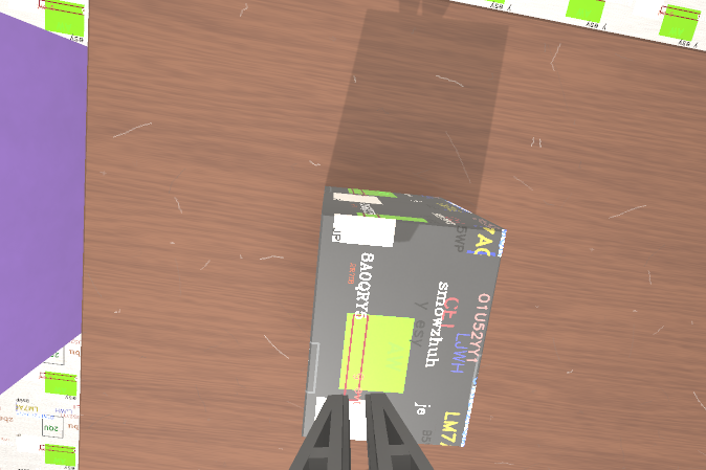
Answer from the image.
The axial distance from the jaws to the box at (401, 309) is 1.7 in.
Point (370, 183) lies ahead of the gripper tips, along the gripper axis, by 5.2 in.
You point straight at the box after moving 0.7 in to the right and 0.5 in up.
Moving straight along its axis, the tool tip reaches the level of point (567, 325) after 5.4 in.
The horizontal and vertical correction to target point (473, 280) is 1.8 in to the right and 0.9 in up.
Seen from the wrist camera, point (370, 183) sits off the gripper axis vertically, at 2.0 in up.
